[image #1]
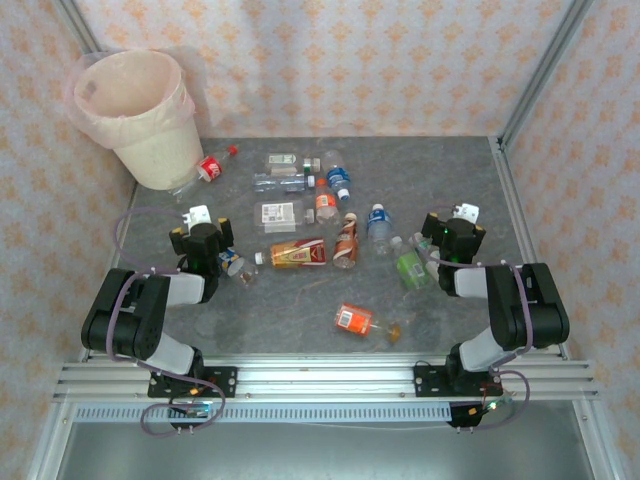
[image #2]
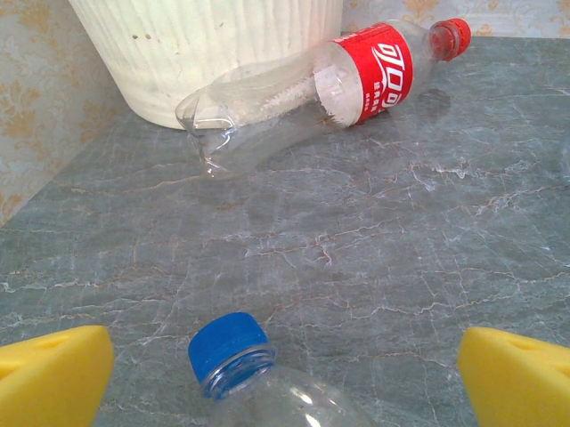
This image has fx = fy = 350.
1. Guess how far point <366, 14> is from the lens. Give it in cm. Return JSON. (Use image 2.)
{"answer_cm": 39.2}
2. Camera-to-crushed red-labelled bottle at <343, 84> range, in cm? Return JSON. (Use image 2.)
{"answer_cm": 24.2}
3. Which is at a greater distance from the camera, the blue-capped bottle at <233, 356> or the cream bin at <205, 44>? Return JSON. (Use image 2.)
{"answer": "cream bin"}
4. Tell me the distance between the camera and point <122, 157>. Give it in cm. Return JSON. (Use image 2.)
{"answer_cm": 28.4}
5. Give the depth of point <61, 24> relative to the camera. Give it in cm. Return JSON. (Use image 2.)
{"answer_cm": 31.6}
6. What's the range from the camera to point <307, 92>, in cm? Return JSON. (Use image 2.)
{"answer_cm": 23.0}
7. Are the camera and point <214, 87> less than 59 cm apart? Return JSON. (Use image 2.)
{"answer": true}
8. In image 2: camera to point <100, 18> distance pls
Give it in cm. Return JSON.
{"answer_cm": 23.4}
